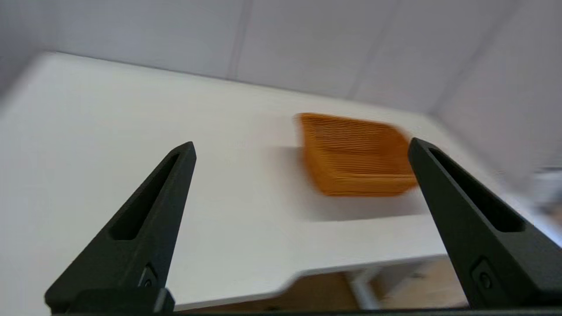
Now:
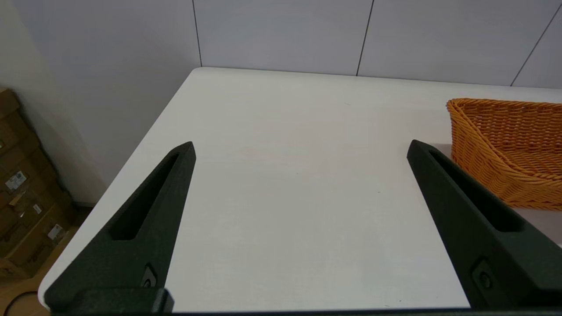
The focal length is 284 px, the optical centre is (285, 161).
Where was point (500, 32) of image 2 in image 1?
[339, 58]
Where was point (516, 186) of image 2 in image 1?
[335, 182]
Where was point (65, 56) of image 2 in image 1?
out of view
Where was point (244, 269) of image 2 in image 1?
hidden
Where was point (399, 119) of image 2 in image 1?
[262, 124]
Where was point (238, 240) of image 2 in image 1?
hidden
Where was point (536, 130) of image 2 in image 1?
[356, 137]
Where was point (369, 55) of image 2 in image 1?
[239, 63]
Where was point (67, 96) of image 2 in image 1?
out of view
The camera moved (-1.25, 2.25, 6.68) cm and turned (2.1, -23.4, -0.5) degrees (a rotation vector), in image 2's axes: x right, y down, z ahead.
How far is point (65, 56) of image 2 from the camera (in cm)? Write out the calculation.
Same point in image 1: out of view, so can't triangulate
Estimated depth ≈ 65.0 cm
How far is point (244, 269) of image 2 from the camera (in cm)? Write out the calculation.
Same point in image 1: hidden, so can't triangulate
Estimated depth ≈ 30.5 cm
